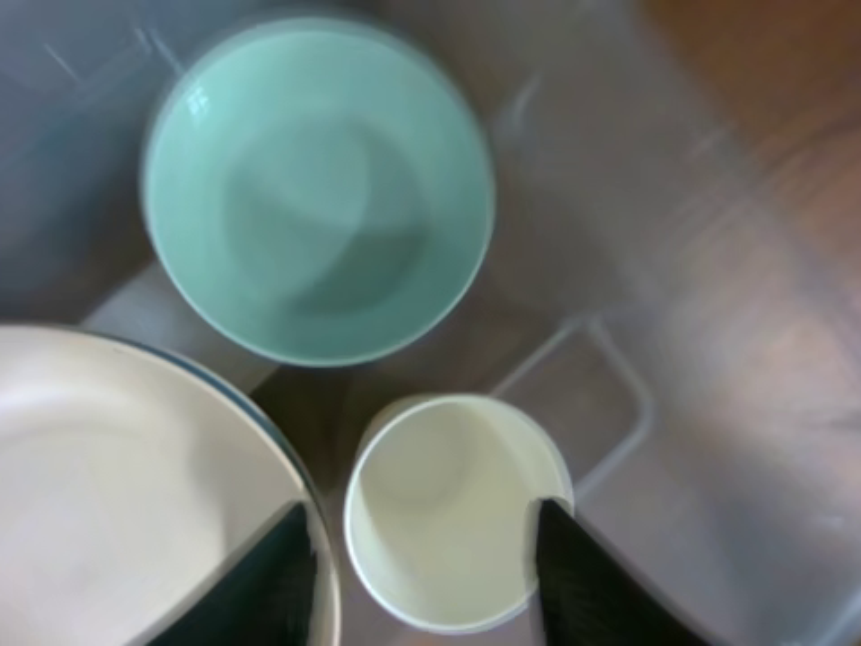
[request] How should I move — left/right, up/down — so the gripper aims at the teal cup at (318, 187)?
a. left: 5cm / up: 1cm
b. right: 5cm / up: 1cm
[reply] a. left: 5cm / up: 1cm
[request] What's the remaining forward stroke to the white plastic cup at (458, 467)?
a. 15cm
b. 23cm
[reply] a. 15cm
[request] Would the hand remain short of the teal cup at (318, 187) following a 40cm forward move along its axis?
a. Yes
b. No
[reply] b. No
[request] Determine if the white plastic cup at (458, 467) is positioned left of the end effector.
a. No
b. Yes
[reply] a. No
